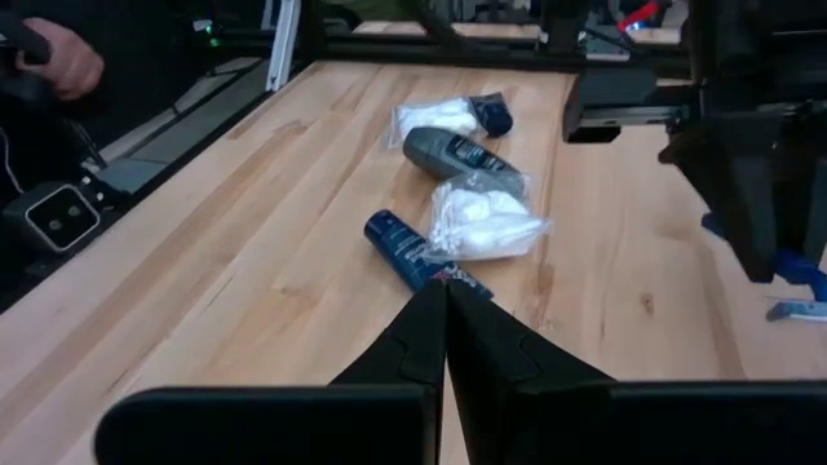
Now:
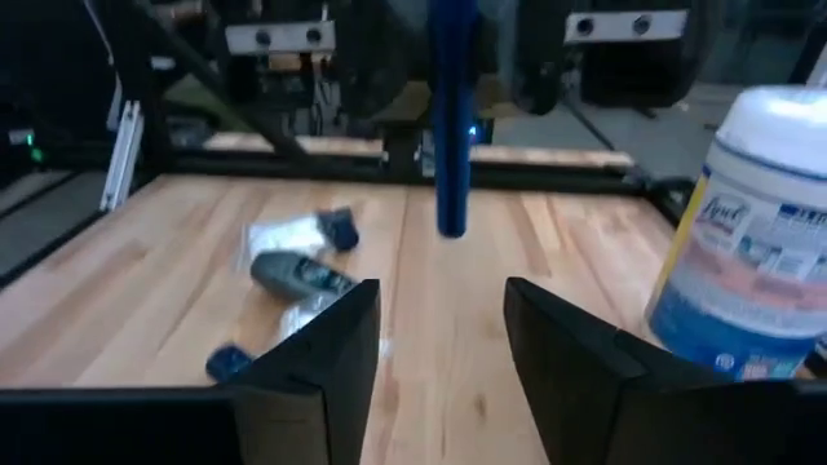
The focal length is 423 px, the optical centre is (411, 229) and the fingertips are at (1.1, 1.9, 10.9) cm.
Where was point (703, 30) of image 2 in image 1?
out of view
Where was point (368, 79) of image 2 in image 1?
out of view
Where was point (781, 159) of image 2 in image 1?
out of view
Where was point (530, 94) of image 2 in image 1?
out of view
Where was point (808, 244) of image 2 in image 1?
out of view
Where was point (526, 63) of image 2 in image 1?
out of view
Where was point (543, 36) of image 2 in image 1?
out of view
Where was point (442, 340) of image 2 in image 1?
[604, 232]
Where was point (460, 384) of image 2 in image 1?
[624, 279]
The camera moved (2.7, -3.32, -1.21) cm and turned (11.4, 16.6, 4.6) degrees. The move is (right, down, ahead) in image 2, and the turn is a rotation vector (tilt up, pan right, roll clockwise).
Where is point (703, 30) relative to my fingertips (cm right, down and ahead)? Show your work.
Same point in image 1: out of view, so can't triangulate
Estimated depth ≈ 14.8 cm
Right of the camera ≈ 10.4 cm
Down from the camera ≈ -7.1 cm
From the fingertips = (right, down, depth) − fingertips = (10.4, -7.1, 14.8) − (1.1, 1.9, 10.9) = (9.3, -9.0, 3.9) cm
Between the fingers? no
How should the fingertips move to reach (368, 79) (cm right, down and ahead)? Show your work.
Same point in image 1: out of view, so can't triangulate
Estimated depth ≈ 14.8 cm
Right of the camera = (x − centre x) × depth ÷ focal length = (368 − 411) × 14.8 ÷ 423 = -1.5 cm
Down from the camera = (y − centre y) × depth ÷ focal length = (79 − 229) × 14.8 ÷ 423 = -5.2 cm
From the fingertips = (right, down, depth) − fingertips = (-1.5, -5.2, 14.8) − (1.1, 1.9, 10.9) = (-2.6, -7.1, 3.9) cm
Between the fingers? no
